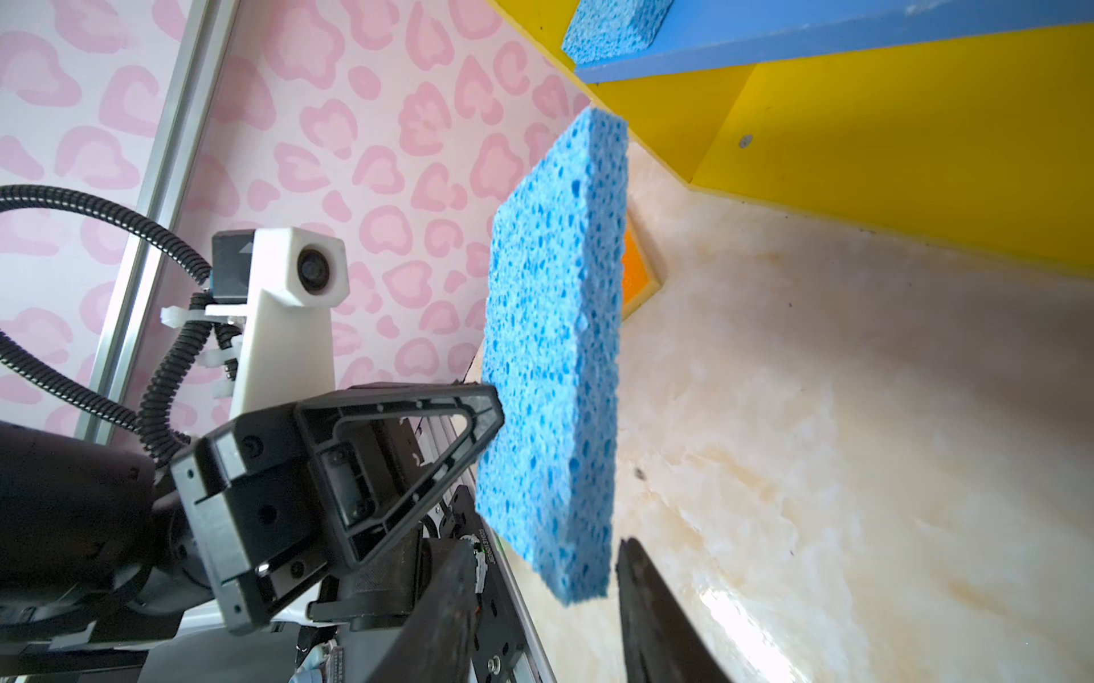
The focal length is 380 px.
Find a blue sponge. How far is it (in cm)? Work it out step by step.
Location: (545, 496)
Endpoints: (541, 576), (561, 136)
Size in the image = √((561 − 541)² + (576 − 136)²) = 440 px
Real size ≈ 12.2 cm
Depth = focal length × real size ÷ size in the image = 380 × 12.2 ÷ 440 = 10.5 cm
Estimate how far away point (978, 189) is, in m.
0.175
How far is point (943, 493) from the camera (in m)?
0.165
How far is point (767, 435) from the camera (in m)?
0.227
